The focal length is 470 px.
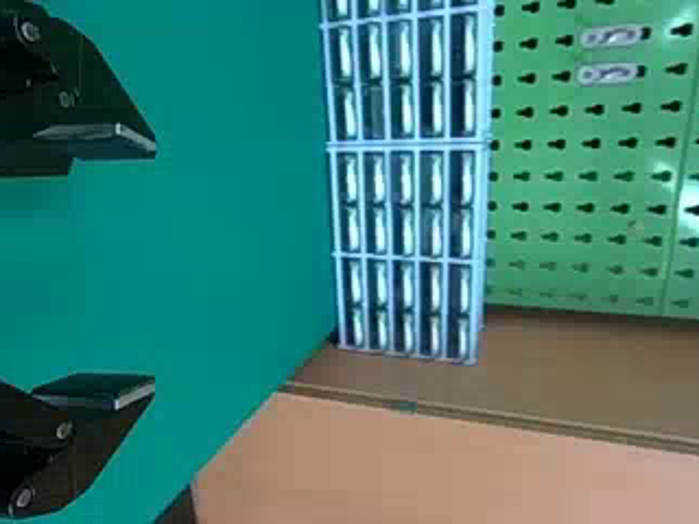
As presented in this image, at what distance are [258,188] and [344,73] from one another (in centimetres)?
24.1

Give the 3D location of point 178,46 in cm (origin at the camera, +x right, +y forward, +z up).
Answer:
(-14.8, 40.8, 18.5)

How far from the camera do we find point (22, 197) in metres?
0.29

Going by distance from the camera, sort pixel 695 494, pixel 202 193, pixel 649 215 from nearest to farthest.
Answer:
1. pixel 202 193
2. pixel 695 494
3. pixel 649 215

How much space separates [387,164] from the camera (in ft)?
2.21

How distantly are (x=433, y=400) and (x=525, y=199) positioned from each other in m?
0.37

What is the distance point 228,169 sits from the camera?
0.48 metres

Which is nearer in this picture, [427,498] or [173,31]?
[173,31]

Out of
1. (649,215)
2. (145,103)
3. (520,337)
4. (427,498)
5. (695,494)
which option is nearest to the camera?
(145,103)

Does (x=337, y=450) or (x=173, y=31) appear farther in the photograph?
(x=337, y=450)

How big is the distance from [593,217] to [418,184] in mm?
304

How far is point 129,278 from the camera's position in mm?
372

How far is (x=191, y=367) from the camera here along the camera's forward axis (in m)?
0.45

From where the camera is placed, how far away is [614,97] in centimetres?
68.6

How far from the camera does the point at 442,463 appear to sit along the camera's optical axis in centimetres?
62.5

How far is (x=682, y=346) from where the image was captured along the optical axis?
0.74 metres

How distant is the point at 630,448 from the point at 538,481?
0.12 m

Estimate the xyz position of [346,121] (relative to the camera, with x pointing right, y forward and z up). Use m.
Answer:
(-0.005, 0.687, 0.205)

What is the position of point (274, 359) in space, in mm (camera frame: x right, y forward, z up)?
(-94, 591, -122)

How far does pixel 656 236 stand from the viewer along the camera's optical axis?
0.72m

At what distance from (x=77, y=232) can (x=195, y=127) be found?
0.514ft

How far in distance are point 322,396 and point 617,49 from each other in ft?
2.15

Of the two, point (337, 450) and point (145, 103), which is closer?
point (145, 103)
